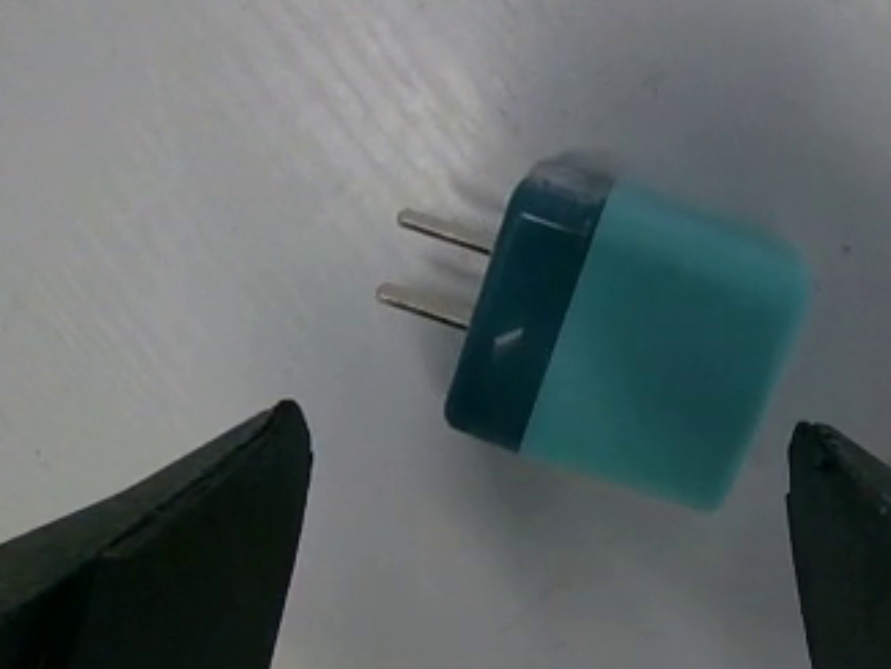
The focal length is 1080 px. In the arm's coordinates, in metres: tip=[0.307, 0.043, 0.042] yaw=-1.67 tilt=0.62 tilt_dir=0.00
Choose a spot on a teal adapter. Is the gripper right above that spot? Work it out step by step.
Teal adapter: pixel (631, 322)
Going straight down, the gripper lands at: (551, 421)
Error right in the image ≈ 0.010 m
Error up in the image ≈ 0.016 m
Image right, in the arm's axes = (cos(yaw), sin(yaw)) = (cos(-1.67), sin(-1.67)) = (-0.099, -0.995)
Image up, in the arm's axes = (-sin(yaw), cos(yaw)) = (0.995, -0.099)
Move = error right × image right + error up × image up = 0.010 × (-0.099, -0.995) + 0.016 × (0.995, -0.099) = (0.015, -0.012) m
Target = tip + move = (0.307, 0.043) + (0.015, -0.012) = (0.322, 0.031) m
Length of the move = √(0.015² + (-0.012)²) = 0.019 m
Lined up (within 0.02 m)? 0.019 < 0.02, so yes
